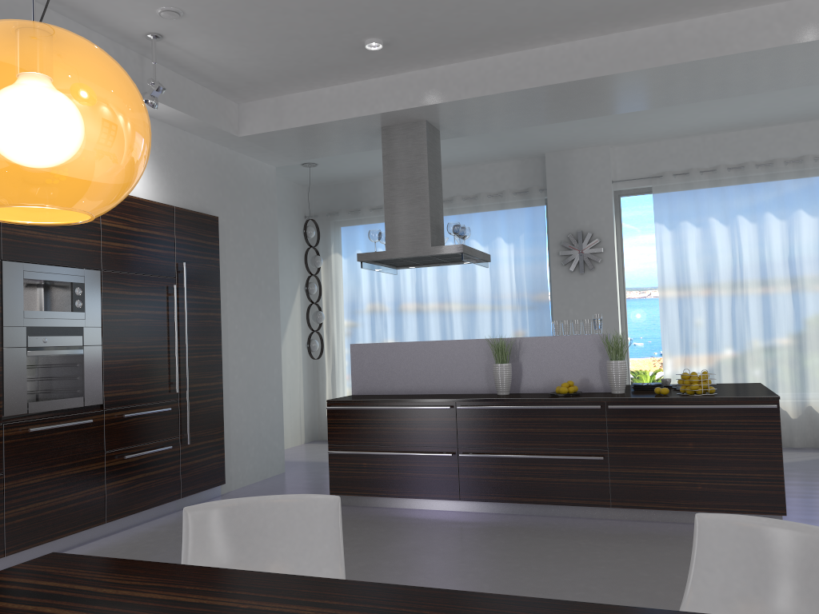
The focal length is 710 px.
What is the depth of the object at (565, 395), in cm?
532.3
